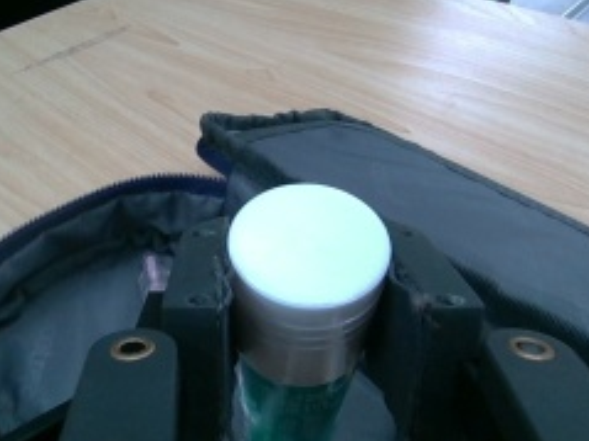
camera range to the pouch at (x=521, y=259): 6.5 inches.
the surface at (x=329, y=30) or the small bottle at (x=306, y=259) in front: The small bottle at (x=306, y=259).
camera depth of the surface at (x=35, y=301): 7.1 inches.
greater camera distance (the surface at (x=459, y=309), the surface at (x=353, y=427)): The surface at (x=353, y=427).
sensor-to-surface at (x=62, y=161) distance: 10.6 inches.
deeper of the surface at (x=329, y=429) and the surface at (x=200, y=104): The surface at (x=200, y=104).
